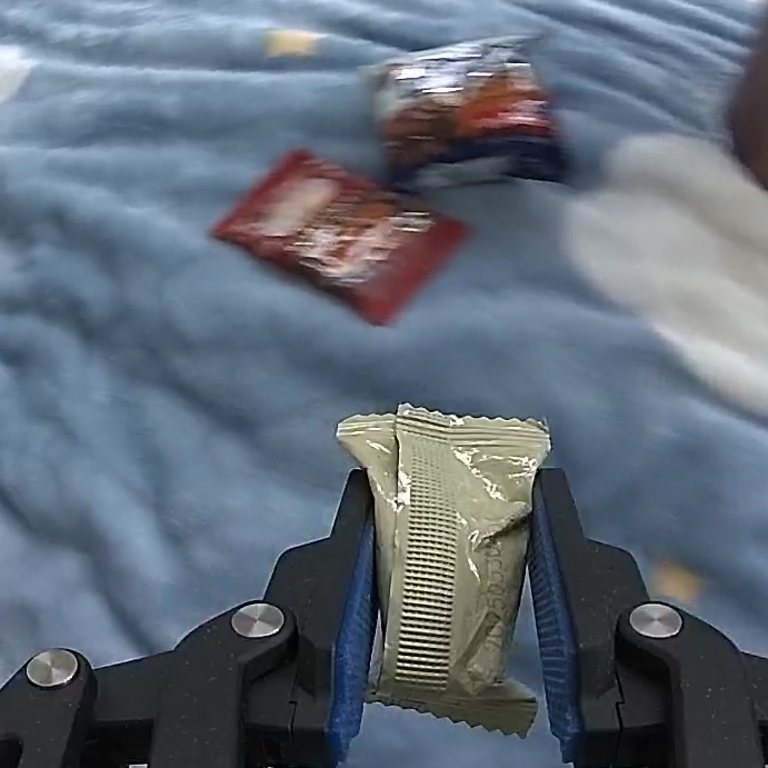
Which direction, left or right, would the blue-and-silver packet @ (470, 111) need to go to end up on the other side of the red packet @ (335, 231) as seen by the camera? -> left
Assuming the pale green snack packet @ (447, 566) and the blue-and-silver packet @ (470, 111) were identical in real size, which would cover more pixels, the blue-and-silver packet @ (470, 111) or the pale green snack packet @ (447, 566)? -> the pale green snack packet
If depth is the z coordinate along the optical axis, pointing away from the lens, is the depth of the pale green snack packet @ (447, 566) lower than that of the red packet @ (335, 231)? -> yes
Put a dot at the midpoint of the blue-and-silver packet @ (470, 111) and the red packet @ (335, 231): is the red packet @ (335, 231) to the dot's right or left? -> left
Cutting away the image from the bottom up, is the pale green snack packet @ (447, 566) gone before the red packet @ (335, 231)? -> yes
